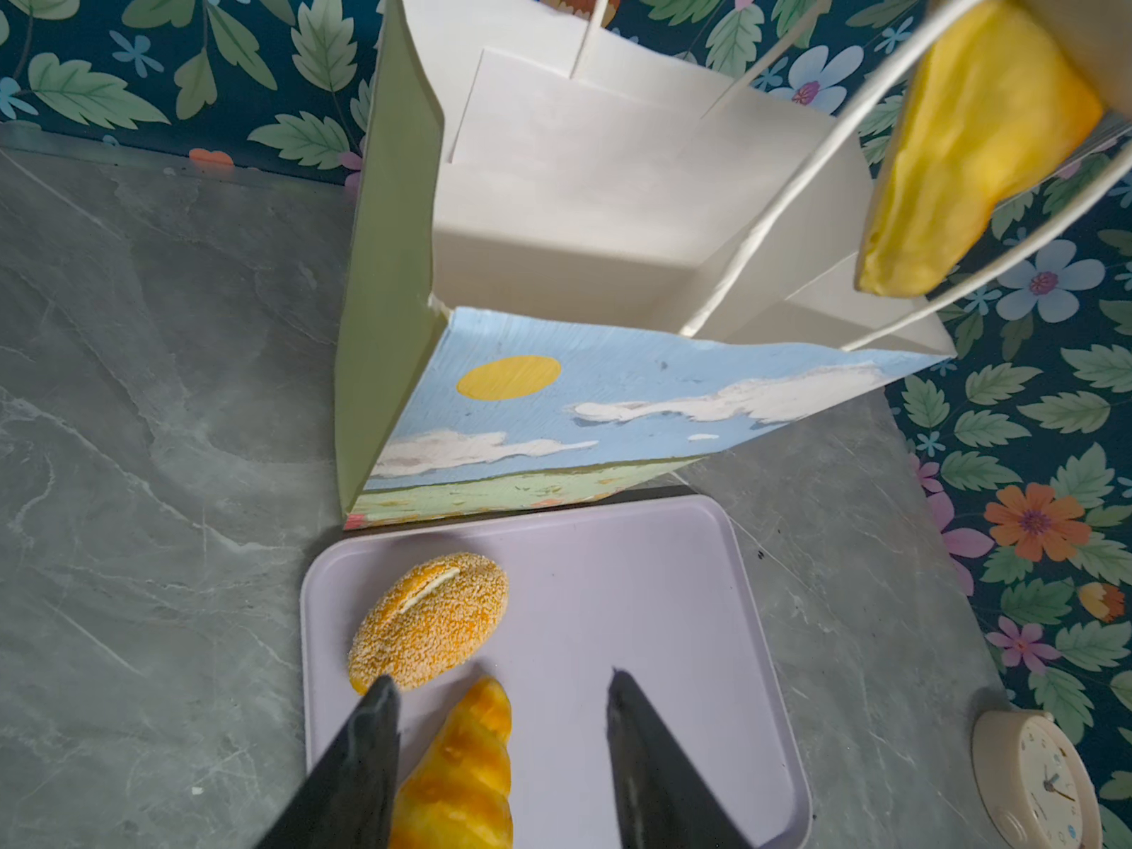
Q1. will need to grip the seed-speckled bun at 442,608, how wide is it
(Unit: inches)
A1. 2.3

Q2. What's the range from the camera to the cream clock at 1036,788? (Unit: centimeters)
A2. 47.1

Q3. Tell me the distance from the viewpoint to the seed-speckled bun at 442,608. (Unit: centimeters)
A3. 28.9

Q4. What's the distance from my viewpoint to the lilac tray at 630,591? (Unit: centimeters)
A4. 40.1

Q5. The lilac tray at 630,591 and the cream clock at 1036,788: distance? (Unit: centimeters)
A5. 47.6

